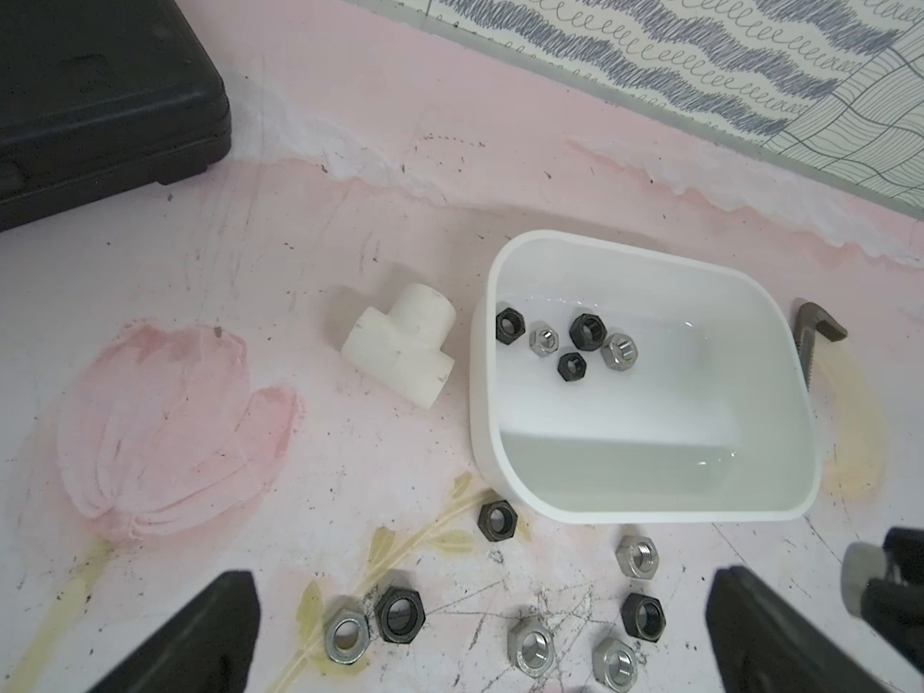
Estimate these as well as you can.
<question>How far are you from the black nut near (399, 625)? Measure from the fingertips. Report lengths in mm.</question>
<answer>194 millimetres.</answer>
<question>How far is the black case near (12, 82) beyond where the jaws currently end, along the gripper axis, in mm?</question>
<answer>192 millimetres.</answer>
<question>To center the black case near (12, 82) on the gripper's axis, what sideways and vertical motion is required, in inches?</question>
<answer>Left by 8.9 inches / up by 3.2 inches.</answer>
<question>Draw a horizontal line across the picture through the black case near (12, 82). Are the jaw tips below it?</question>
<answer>Yes.</answer>
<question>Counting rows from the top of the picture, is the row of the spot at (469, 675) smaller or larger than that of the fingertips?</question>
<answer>Larger.</answer>
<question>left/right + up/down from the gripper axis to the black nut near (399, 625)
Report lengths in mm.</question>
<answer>Left by 46 millimetres / down by 160 millimetres.</answer>
